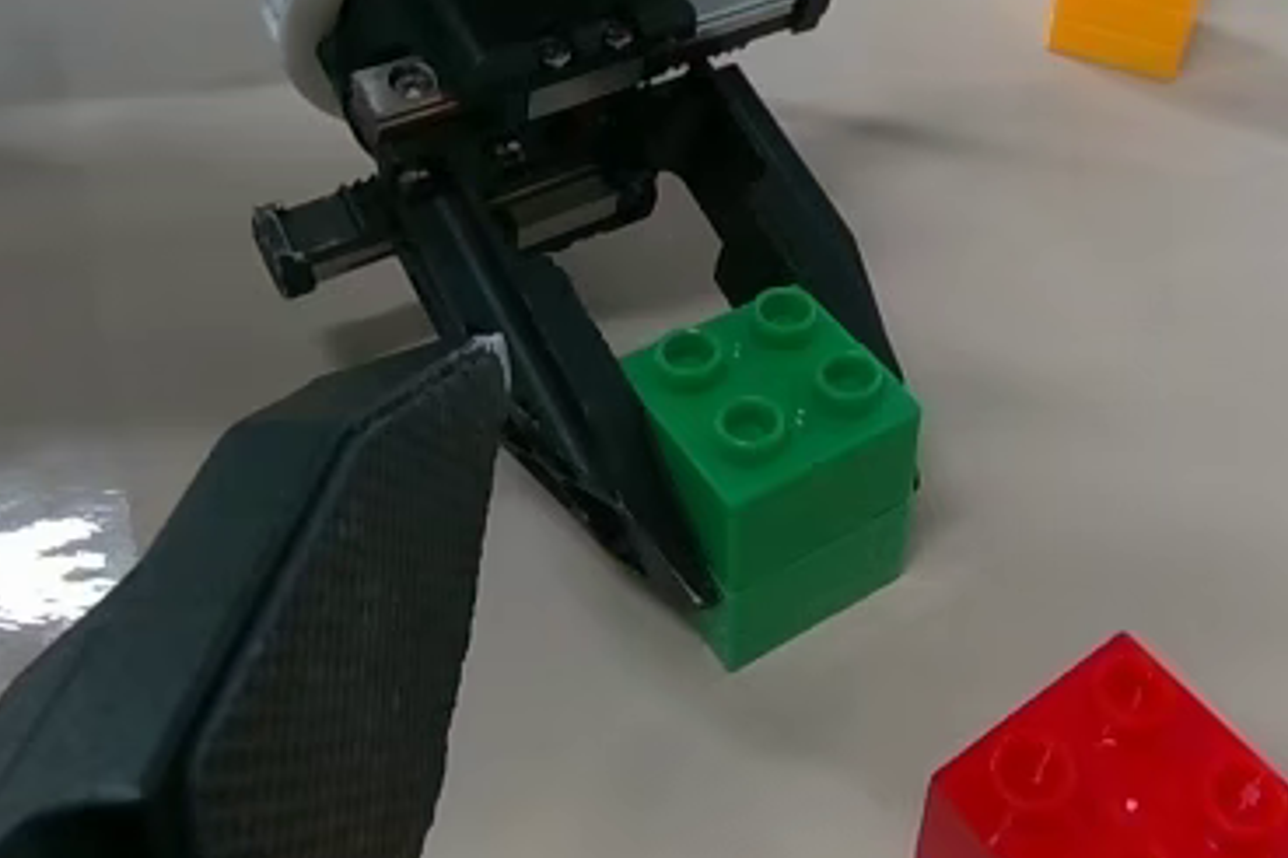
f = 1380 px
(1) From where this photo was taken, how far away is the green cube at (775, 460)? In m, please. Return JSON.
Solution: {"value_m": 0.176}
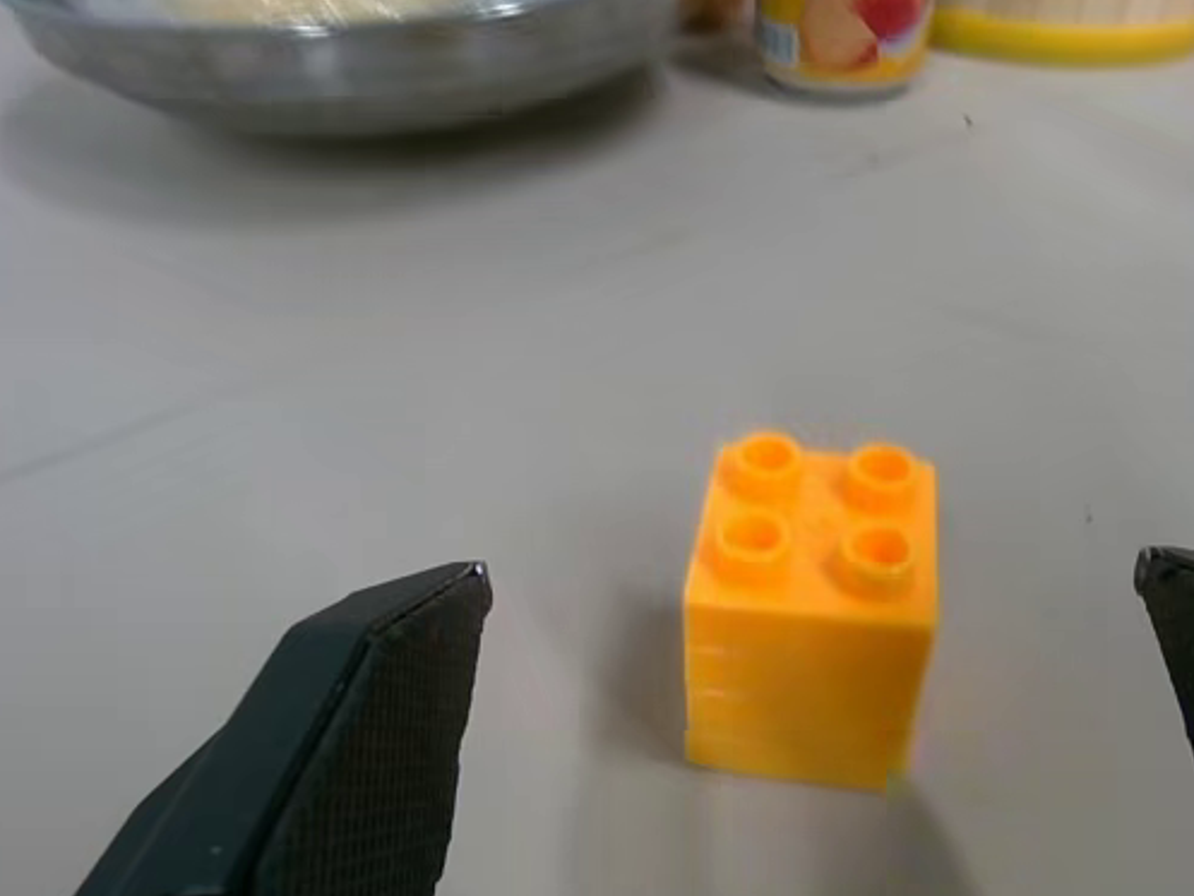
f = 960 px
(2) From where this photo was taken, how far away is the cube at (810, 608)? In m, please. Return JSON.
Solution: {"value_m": 0.115}
